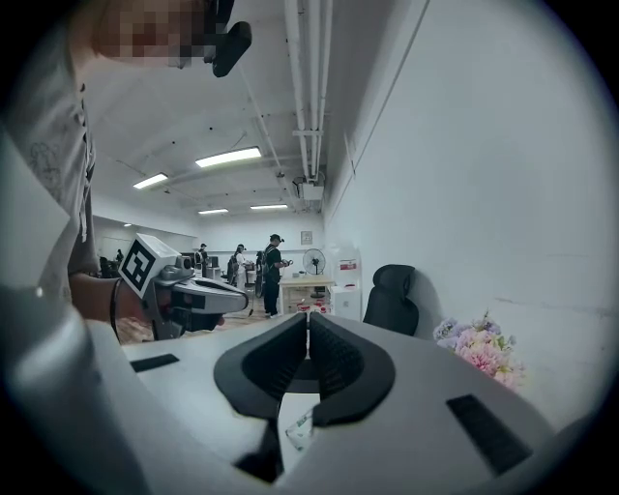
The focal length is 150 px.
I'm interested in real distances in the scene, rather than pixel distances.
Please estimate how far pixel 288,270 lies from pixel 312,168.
3.62 m
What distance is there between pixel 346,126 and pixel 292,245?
4.10 m
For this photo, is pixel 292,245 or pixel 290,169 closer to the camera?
Pixel 290,169
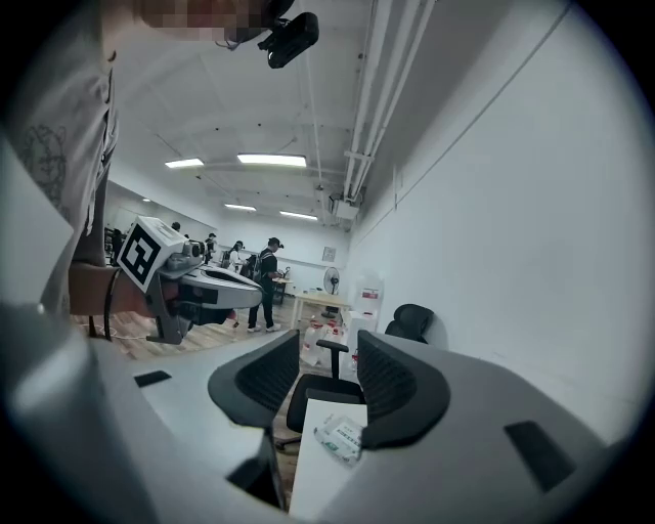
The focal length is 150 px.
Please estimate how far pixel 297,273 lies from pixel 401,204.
4.20 m
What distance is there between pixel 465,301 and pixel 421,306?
0.33 m
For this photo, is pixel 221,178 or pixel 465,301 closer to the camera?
Pixel 465,301
